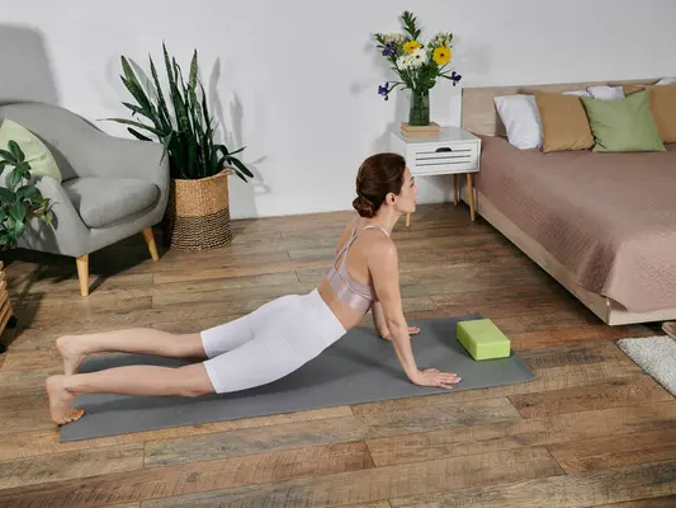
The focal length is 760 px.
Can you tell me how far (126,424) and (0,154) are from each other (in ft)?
5.24

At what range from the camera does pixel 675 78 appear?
4.89m

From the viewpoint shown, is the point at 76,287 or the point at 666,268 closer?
the point at 666,268

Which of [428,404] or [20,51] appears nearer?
[428,404]

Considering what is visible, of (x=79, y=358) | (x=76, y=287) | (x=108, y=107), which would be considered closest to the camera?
(x=79, y=358)

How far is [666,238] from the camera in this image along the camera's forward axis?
9.53 ft

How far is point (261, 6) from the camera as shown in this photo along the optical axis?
4.28 m

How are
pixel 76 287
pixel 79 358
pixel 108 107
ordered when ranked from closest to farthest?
pixel 79 358 → pixel 76 287 → pixel 108 107

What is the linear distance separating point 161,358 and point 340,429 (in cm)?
80

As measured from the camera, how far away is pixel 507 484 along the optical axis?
7.18ft

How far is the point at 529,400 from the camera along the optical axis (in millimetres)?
2613

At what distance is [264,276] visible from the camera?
3.75 m

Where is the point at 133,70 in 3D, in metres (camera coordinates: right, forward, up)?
(-1.15, 4.26, 1.03)

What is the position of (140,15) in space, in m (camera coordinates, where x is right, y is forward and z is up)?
(-1.09, 4.17, 1.31)

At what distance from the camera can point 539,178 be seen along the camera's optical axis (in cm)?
373

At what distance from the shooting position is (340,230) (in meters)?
4.39

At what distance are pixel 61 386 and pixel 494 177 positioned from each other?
8.61 feet

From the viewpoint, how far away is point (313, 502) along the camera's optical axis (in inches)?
83.8

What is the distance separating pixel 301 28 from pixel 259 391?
97.0 inches

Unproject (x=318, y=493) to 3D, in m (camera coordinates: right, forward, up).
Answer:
(-0.05, 2.16, -0.68)

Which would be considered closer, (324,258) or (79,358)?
(79,358)

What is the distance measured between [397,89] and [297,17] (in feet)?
2.43

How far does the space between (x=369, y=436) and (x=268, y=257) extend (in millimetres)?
1743
